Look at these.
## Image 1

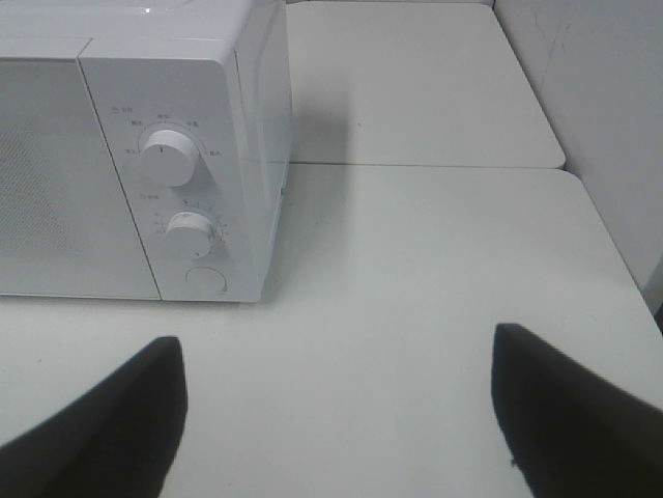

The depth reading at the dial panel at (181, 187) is 0.379 m.
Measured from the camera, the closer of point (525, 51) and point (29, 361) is point (29, 361).
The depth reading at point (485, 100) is 0.803 m.
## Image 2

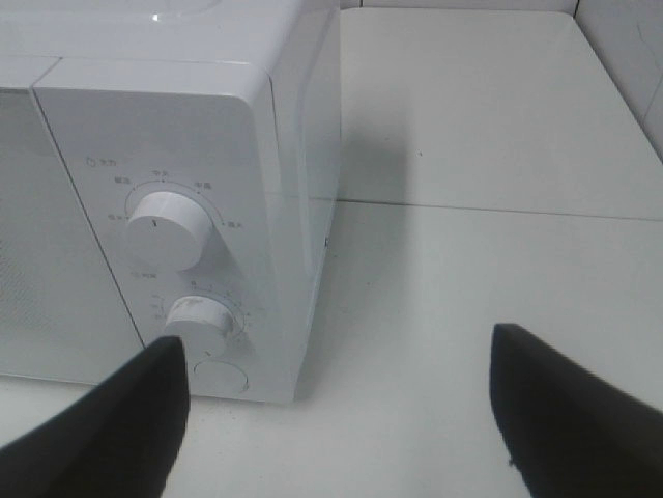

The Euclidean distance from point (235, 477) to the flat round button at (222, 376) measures 0.063 m.
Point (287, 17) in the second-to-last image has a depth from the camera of 1.007 m.
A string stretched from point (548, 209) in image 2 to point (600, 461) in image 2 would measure 0.513 m.
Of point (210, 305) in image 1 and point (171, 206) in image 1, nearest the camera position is point (171, 206) in image 1.
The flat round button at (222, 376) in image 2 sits 0.338 m from the camera.
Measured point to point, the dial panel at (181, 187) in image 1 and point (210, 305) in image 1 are 0.144 m apart.
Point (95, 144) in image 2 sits 0.223 m from the camera.
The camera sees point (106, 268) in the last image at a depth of 0.277 m.
